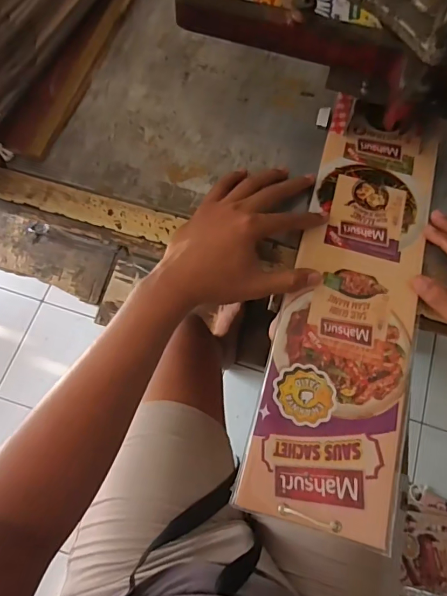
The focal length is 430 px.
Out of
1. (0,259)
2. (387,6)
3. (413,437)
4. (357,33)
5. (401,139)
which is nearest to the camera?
(387,6)

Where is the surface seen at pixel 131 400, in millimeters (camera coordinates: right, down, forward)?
(-85, 95, 395)

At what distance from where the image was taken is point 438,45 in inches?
13.12

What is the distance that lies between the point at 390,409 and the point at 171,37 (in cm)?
50.1

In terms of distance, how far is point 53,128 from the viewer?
47.3 cm

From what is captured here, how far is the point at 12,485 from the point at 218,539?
268 mm

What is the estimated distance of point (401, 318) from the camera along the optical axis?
402 mm

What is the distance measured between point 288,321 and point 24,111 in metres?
0.360

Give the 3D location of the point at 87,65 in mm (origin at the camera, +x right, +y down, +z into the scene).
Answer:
(-158, -270, 499)

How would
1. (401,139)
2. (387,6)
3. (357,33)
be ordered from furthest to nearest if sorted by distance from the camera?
1. (401,139)
2. (357,33)
3. (387,6)

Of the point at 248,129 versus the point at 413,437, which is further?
the point at 413,437

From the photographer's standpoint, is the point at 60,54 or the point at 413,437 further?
the point at 413,437

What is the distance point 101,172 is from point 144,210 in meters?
0.065

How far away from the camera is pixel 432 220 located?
43.5 centimetres

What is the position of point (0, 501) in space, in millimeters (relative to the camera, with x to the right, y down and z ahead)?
(-171, 157, 334)

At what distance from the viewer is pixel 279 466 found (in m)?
0.358

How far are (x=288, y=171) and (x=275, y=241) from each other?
80 mm

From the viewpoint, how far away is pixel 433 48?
336 mm

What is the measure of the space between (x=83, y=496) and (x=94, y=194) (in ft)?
0.958

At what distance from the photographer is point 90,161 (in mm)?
461

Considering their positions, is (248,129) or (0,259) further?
(0,259)

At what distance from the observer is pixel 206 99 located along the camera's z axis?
1.618 feet

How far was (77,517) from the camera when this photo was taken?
0.377 metres
